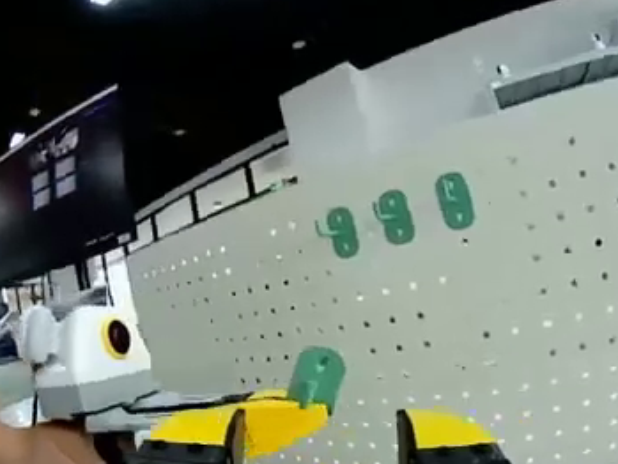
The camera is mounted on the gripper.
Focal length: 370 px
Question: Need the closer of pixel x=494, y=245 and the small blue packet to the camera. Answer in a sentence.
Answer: No small blue packet in view, so I can't say.

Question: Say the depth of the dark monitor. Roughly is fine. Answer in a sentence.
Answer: The image puts the dark monitor at a depth of 72 cm.

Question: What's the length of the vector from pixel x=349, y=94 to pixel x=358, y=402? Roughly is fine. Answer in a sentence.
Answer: Measured point to point, pixel x=349, y=94 and pixel x=358, y=402 are 283 cm apart.

